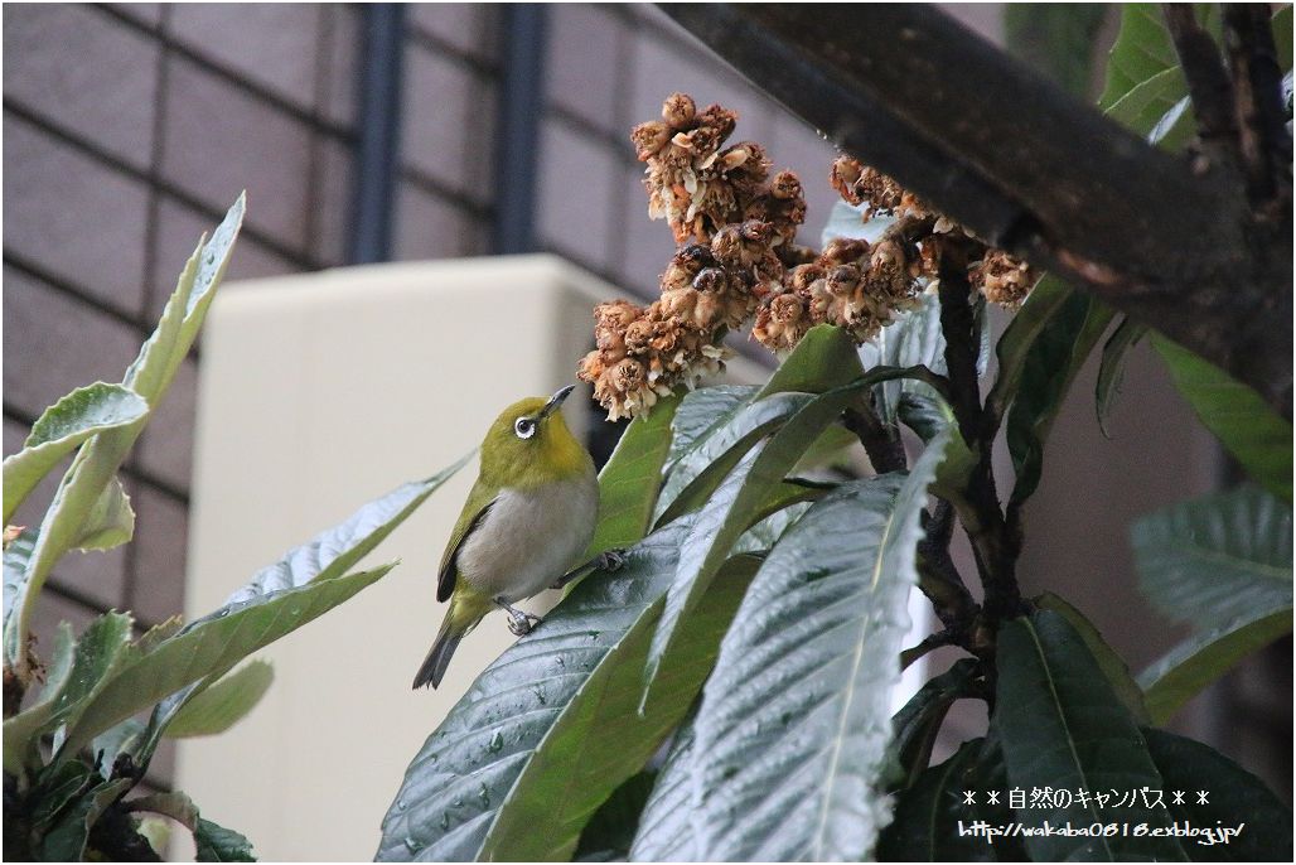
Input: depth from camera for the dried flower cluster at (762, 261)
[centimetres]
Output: Estimated at 64.1 centimetres.
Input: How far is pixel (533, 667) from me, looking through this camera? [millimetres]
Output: I'd estimate 616 millimetres.
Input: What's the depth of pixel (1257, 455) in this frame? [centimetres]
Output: Around 69.0 centimetres.
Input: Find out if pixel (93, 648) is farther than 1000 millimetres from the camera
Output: nope
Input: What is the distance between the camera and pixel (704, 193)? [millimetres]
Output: 636 millimetres.
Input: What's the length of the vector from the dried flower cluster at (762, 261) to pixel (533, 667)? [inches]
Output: 5.3 inches or so.
